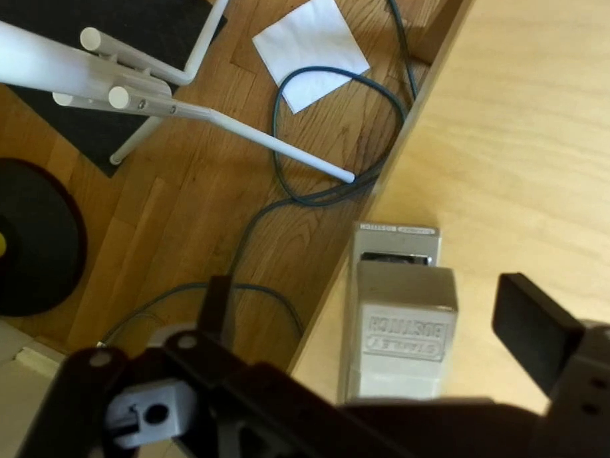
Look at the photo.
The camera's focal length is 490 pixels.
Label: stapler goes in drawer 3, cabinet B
Less than 0.34 meters between the lens and point x=563, y=25? (yes/no)
yes
how far between point x=281, y=51 and the grey stapler at x=405, y=328
Answer in a sentence.
Going straight from point x=281, y=51 to the grey stapler at x=405, y=328 covers 0.854 meters.
Checking: how far is the grey stapler at x=405, y=328 from my camera right now? Answer in a sentence.
The grey stapler at x=405, y=328 lies at roughly 0.159 meters from the camera.
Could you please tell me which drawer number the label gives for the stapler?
The label says the stapler goes in drawer 3.
Checking: how far is point x=594, y=387 from my camera right now? Tell me briefly.
The image puts point x=594, y=387 at a depth of 0.094 meters.
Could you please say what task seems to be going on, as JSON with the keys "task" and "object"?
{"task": "positioning the gripper to grasp an object", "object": "stapler"}
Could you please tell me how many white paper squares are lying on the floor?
Just one
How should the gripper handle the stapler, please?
Grip its sides gently, without pressing down
